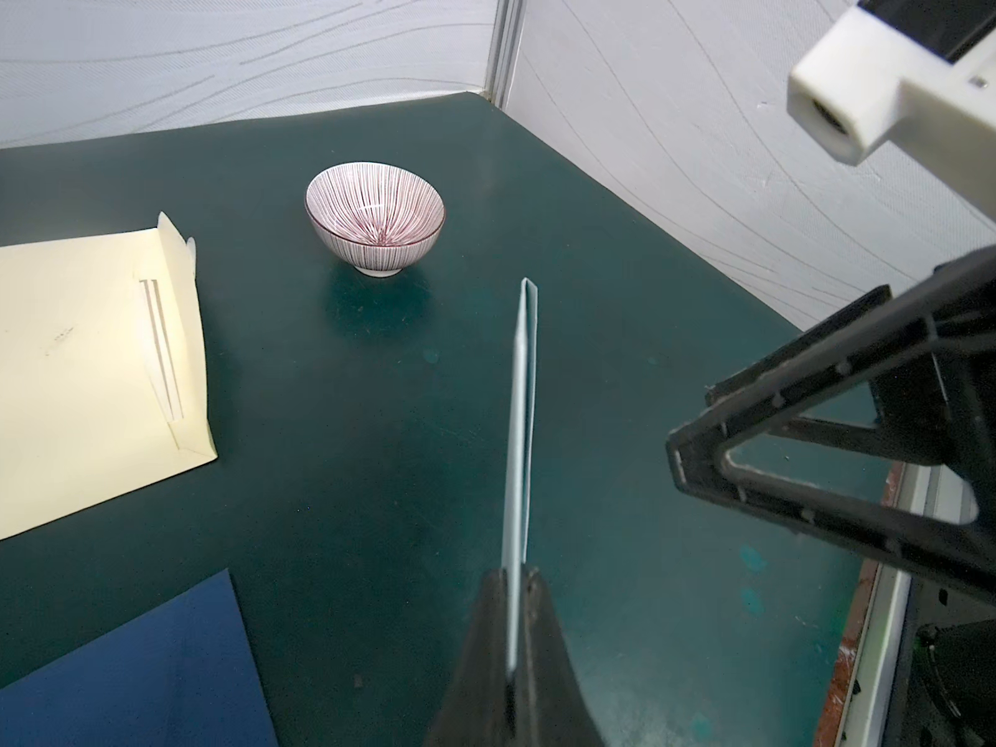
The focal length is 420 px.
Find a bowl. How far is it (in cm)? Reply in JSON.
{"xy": [375, 208], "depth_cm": 39.4}
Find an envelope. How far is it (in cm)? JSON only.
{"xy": [84, 364], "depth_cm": 26.8}
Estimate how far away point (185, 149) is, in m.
0.422
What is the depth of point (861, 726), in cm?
25.2
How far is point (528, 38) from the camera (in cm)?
64.4
